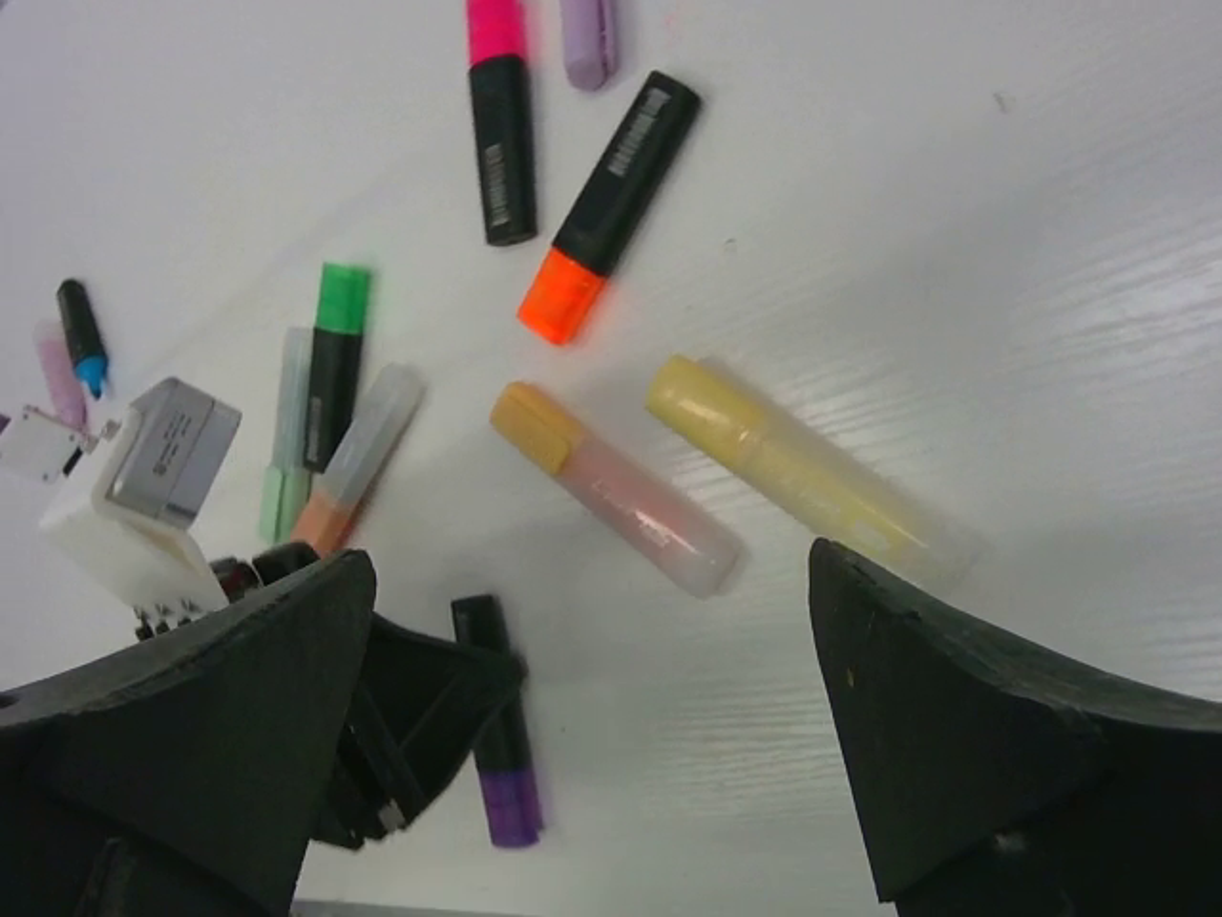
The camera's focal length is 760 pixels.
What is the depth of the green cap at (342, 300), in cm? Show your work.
Actual span ≈ 3.1 cm
Endpoints: (339, 331), (347, 266)
Span in the image = √((347 - 339)² + (331 - 266)²) = 65 px
Depth = focal length · actual span / span in the image = 760 · 3.1 / 65 = 36.2 cm
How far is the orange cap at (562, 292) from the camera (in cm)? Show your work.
Actual span ≈ 3.0 cm
Endpoints: (539, 333), (579, 263)
Span in the image = √((579 - 539)² + (333 - 263)²) = 81 px
Depth = focal length · actual span / span in the image = 760 · 3.0 / 81 = 28.1 cm
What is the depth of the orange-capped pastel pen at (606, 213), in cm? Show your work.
Actual span ≈ 10.2 cm
Endpoints: (538, 333), (681, 84)
Span in the image = √((681 - 538)² + (333 - 84)²) = 287 px
Depth = focal length · actual span / span in the image = 760 · 10.2 / 287 = 27.0 cm
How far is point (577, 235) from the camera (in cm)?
28.1
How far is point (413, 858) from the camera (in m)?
0.361
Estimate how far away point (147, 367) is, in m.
0.490
